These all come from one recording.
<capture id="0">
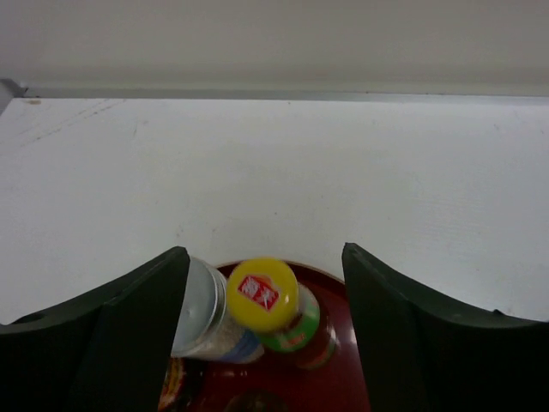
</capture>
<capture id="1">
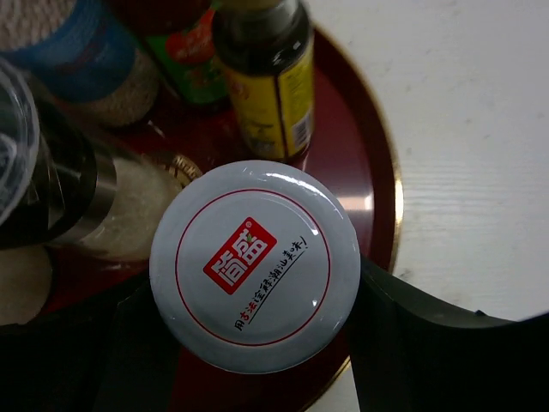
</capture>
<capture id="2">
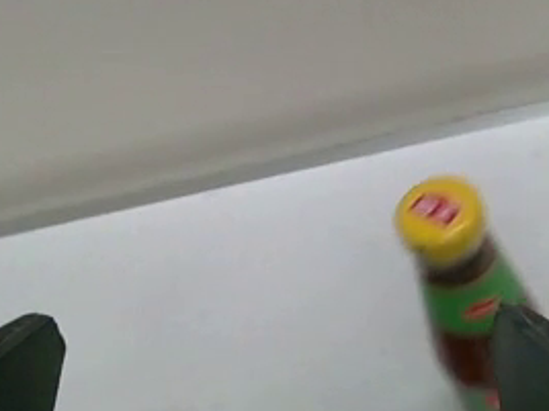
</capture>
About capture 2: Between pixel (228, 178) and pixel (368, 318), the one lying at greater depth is pixel (228, 178).
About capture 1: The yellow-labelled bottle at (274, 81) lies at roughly 14 centimetres from the camera.
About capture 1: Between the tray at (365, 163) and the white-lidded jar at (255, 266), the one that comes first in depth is the white-lidded jar.
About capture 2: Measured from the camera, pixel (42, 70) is 60 centimetres away.
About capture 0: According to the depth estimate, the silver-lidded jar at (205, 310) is 19 centimetres from the camera.
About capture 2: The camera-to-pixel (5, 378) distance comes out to 12 centimetres.
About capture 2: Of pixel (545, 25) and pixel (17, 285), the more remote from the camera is pixel (17, 285).
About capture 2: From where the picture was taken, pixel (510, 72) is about 56 centimetres away.
